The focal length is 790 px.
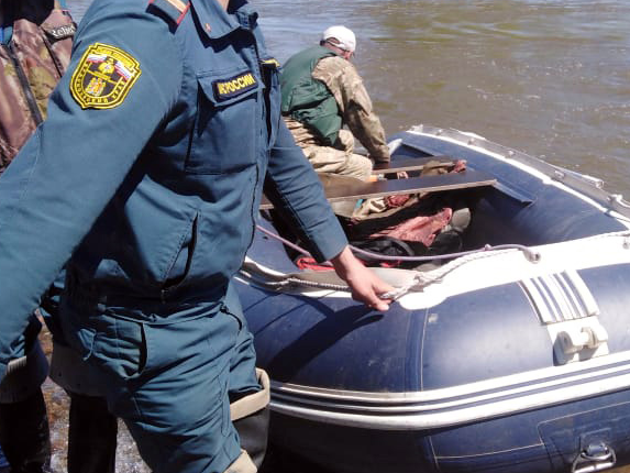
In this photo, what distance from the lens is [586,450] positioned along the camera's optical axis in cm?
230

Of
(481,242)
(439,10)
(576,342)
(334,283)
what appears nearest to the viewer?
(576,342)

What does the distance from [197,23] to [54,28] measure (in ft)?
3.58

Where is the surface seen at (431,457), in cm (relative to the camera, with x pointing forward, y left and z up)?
(229, -34, -64)

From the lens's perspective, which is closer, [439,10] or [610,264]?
[610,264]

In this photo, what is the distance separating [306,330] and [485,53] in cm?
1323

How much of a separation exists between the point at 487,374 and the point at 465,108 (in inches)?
333

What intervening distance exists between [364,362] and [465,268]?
1.50ft

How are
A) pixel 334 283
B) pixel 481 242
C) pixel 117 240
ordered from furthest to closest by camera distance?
pixel 481 242 > pixel 334 283 > pixel 117 240

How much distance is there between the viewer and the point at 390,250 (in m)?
3.86

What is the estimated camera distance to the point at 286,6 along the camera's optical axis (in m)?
24.3

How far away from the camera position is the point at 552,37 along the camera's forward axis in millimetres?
16346

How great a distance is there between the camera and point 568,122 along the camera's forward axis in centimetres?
936

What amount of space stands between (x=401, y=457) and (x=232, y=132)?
133cm

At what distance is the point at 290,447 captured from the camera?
2.76 m

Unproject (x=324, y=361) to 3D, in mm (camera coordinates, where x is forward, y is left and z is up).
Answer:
(2511, -34, -392)

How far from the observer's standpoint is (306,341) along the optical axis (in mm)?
2587

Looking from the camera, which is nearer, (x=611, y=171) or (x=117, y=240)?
(x=117, y=240)

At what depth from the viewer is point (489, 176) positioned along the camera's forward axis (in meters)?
4.05

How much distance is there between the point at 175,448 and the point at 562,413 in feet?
3.98

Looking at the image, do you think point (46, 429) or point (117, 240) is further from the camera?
point (46, 429)

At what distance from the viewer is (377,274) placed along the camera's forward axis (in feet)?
8.49

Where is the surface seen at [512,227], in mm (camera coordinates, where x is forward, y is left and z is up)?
(3740, -954, 45)
